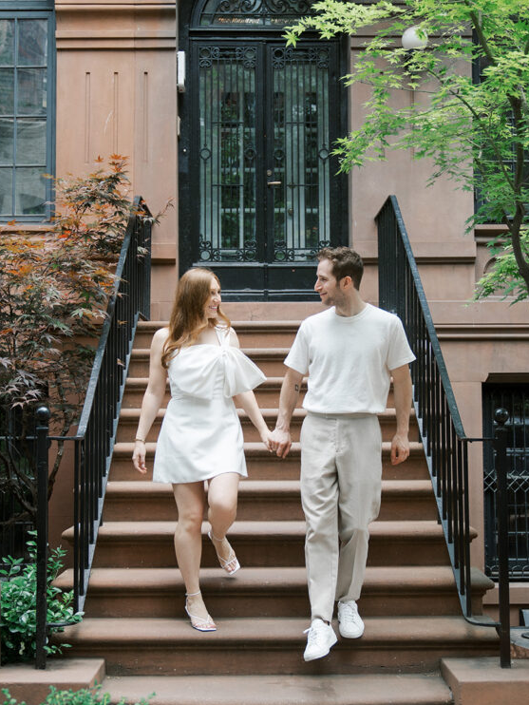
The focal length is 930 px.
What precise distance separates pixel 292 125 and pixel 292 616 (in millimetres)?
5508

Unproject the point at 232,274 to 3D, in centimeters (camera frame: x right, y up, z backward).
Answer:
(-32, 79, -929)

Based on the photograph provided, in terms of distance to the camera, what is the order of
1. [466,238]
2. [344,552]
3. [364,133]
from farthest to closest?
[466,238] > [364,133] > [344,552]

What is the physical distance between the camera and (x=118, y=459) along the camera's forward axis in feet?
20.9

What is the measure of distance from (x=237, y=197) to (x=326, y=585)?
17.3ft

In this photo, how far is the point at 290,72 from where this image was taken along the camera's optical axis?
9.36 metres

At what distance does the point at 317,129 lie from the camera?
30.6ft

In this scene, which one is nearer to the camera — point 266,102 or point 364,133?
point 364,133

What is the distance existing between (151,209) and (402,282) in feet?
9.12

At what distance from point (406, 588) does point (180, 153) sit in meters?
5.36

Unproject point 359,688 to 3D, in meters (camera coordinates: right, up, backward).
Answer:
(0.49, -1.74, -4.80)

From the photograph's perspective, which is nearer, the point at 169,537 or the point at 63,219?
the point at 169,537

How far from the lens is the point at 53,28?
9191 mm

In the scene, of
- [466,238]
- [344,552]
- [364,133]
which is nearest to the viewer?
[344,552]

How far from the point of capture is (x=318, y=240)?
9310 millimetres

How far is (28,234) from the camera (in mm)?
8318

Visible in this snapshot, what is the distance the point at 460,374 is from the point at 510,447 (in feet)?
2.69

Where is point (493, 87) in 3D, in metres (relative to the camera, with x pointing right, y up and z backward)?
(1.42, 1.65, -5.72)

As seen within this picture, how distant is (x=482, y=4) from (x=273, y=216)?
162 inches

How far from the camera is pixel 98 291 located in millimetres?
7194

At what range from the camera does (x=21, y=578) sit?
523 centimetres

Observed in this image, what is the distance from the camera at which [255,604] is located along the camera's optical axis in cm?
538

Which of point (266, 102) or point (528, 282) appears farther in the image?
point (266, 102)
